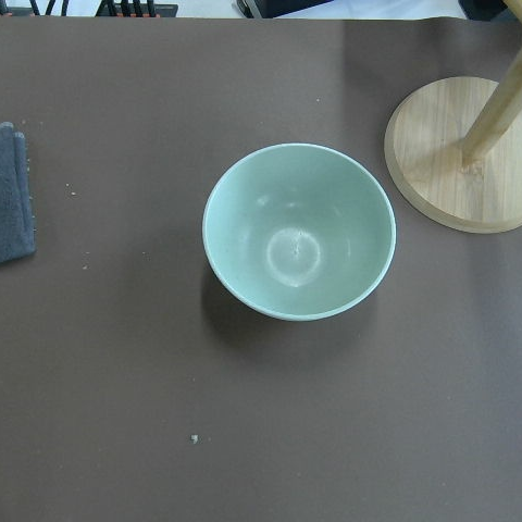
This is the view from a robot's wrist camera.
[INFO] range the wooden stand located at <472, 151> to the pale green bowl located at <300, 227>: 16 centimeters
[INFO] distance camera to the pale green bowl: 40 centimeters
[INFO] the pale green bowl width: 13 centimeters
[INFO] the wooden stand located at <472, 151> depth value: 41 centimeters
